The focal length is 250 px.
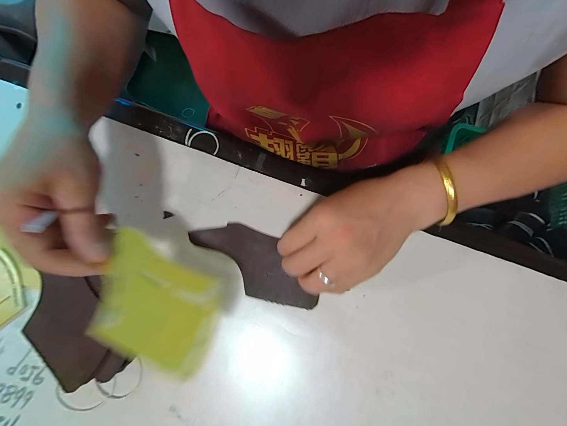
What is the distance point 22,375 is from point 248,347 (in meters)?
0.23

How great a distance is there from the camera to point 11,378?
0.25 m

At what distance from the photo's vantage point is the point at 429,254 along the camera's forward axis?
267 mm

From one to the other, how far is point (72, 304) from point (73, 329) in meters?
0.02

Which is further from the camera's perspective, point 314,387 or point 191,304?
point 314,387

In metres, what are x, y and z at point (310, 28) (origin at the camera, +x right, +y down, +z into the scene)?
(0.017, -0.116, 0.157)

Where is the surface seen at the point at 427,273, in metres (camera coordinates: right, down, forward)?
(0.154, 0.064, 0.264)

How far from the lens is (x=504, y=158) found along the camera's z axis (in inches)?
8.12

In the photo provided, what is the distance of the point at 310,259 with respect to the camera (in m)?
0.21

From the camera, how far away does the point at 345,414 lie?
0.24 metres

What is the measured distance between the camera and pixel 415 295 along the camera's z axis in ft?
0.85

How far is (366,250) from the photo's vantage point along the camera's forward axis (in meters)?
0.20

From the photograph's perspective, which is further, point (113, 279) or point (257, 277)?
point (257, 277)

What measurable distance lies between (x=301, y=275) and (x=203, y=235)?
123mm

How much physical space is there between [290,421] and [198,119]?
4.010 ft

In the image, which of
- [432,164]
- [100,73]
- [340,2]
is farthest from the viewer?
[100,73]

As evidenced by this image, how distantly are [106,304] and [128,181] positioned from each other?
0.517 feet

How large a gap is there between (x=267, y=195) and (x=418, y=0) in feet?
0.66

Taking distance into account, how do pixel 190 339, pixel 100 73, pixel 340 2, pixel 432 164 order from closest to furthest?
pixel 340 2, pixel 190 339, pixel 432 164, pixel 100 73

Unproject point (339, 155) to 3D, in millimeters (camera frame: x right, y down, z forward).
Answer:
(63, -65, 279)

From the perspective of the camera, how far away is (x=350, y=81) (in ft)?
0.51

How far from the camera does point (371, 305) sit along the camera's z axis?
0.845 feet

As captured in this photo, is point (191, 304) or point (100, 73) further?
point (100, 73)
